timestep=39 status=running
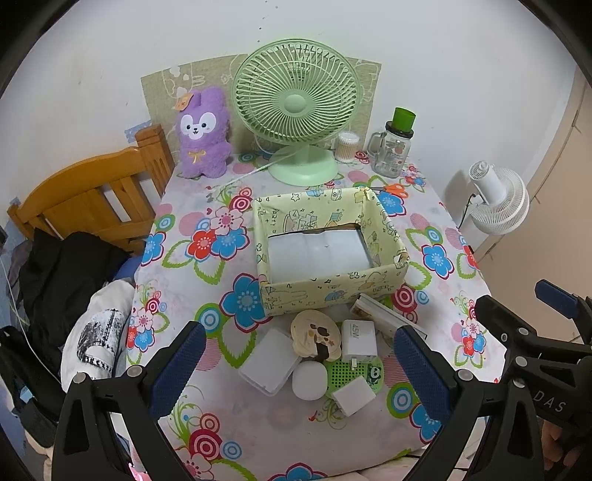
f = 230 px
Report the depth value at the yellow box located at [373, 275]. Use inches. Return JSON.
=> {"value_in": 10.6}
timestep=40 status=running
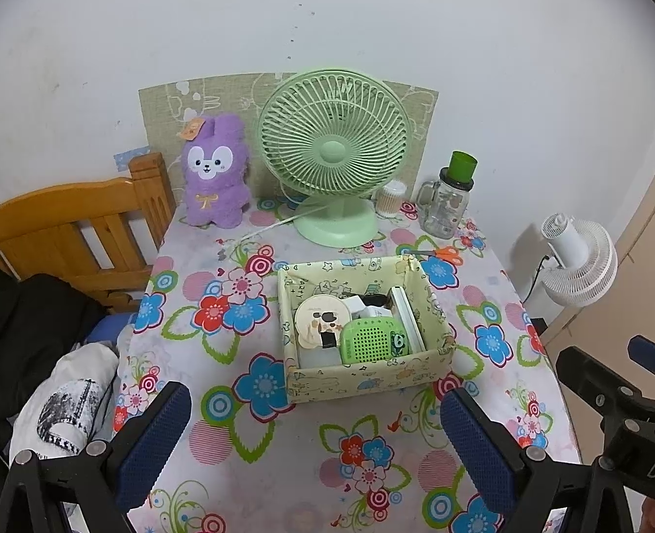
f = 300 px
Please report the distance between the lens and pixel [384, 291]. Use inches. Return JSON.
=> {"value_in": 17.5}
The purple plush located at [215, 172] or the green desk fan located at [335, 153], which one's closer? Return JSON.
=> {"value": "green desk fan"}
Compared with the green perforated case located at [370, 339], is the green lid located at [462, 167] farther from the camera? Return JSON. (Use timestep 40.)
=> {"value": true}
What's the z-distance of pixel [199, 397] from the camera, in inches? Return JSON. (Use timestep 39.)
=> {"value_in": 10.0}
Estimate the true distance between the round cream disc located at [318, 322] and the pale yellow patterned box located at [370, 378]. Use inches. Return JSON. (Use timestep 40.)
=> {"value_in": 4.0}
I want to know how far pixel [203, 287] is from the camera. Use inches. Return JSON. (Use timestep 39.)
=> {"value_in": 13.7}
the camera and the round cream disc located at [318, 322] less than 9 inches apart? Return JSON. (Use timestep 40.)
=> {"value": false}
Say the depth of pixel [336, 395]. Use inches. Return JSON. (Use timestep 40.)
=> {"value_in": 13.4}
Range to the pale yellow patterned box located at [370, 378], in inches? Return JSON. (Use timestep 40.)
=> {"value_in": 12.3}
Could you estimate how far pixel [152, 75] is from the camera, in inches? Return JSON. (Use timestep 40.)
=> {"value_in": 16.3}
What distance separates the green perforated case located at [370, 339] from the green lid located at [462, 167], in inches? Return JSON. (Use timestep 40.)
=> {"value_in": 14.7}
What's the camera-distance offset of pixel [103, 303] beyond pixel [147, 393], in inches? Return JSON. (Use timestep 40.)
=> {"value_in": 17.3}
